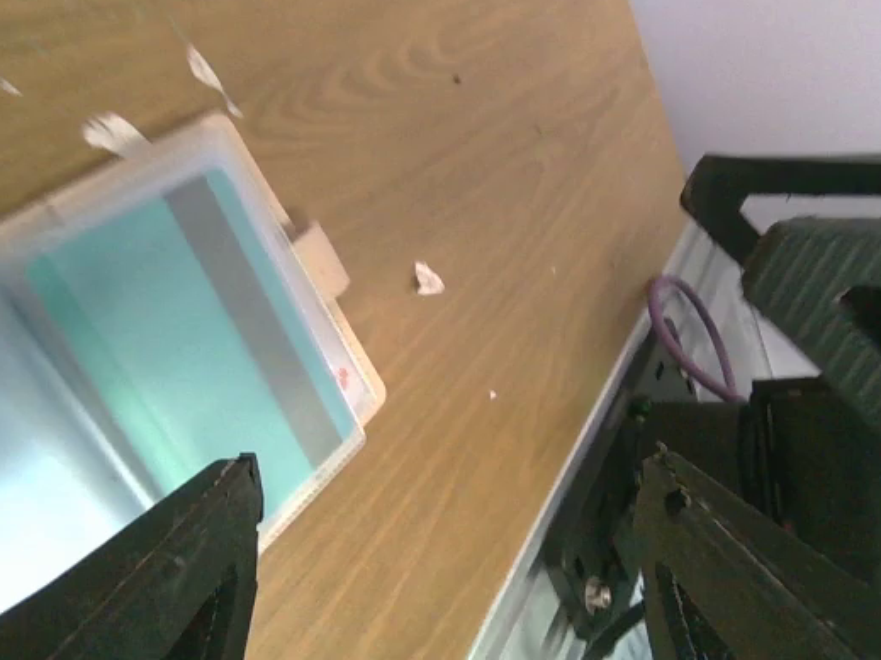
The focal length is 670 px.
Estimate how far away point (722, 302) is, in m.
0.55
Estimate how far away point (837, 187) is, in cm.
16.9
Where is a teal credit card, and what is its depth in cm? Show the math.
Pixel: (170, 307)
Edge pixels: (119, 215), (281, 509)
Size in pixels = √((281 − 119)² + (509 − 215)²) = 336 px
Actual size ≈ 8.7 cm
Depth = focal length × actual size ÷ size in pixels = 670 × 8.7 ÷ 336 = 17.3 cm
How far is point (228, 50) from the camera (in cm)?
19.6
